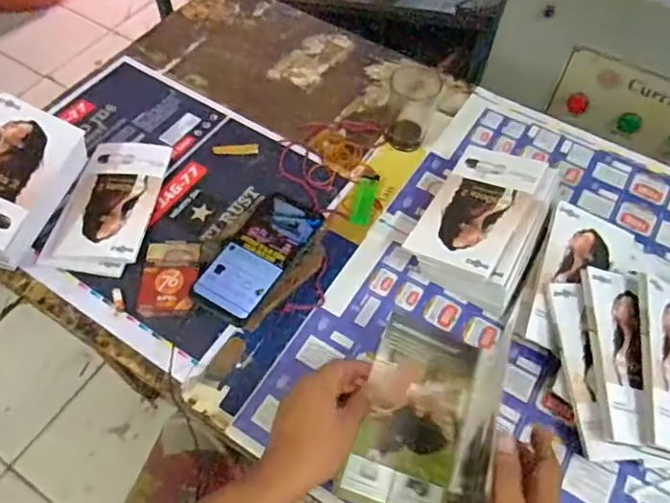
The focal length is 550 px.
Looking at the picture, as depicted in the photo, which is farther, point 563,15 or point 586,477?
point 563,15

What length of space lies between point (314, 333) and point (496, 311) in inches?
8.25

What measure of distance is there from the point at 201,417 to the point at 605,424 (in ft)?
1.283

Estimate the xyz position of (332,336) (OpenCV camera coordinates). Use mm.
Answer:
(-3, 93, 600)

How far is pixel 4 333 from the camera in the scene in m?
1.370

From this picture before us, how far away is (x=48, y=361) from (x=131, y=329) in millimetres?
891

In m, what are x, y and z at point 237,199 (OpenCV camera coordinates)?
(-0.123, -0.066, 0.690)

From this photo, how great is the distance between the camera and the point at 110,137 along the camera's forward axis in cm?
74.6

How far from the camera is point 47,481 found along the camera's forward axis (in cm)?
119.8

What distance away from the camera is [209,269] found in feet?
1.879

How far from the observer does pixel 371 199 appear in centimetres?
69.4

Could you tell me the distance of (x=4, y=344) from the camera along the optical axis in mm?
1356

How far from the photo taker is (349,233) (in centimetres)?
66.6

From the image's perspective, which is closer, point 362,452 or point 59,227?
point 362,452

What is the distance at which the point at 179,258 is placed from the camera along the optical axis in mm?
616

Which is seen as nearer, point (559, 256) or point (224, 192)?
point (559, 256)

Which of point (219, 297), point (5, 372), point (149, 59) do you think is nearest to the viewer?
point (219, 297)

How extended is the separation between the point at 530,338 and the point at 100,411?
105.2cm

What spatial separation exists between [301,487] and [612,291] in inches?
14.91

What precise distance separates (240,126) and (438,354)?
42.4cm

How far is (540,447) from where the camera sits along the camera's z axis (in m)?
0.462

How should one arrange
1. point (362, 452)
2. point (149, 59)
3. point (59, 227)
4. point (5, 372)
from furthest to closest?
1. point (5, 372)
2. point (149, 59)
3. point (59, 227)
4. point (362, 452)

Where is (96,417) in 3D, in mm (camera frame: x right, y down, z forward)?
(-550, 382, 1259)
